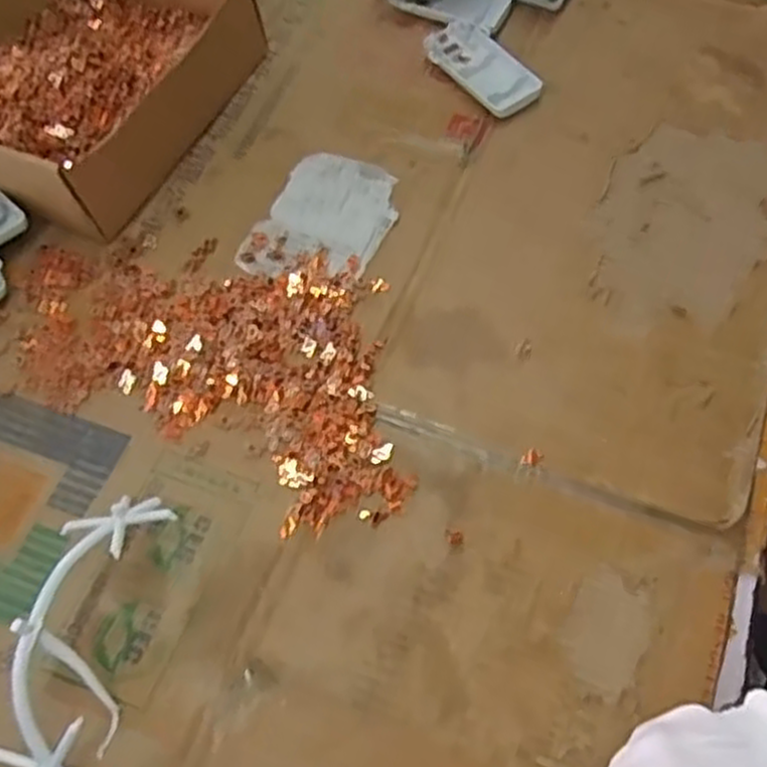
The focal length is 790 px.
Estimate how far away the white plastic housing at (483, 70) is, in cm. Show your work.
Edges: (438, 30), (528, 107)
True span ~ 9.0 cm
Apparent span = sqrt((528 - 438)**2 + (107 - 30)**2) = 118 px
Distance from the camera = focal length * true span / apparent span = 790 * 9.0 / 118 = 60.3 cm
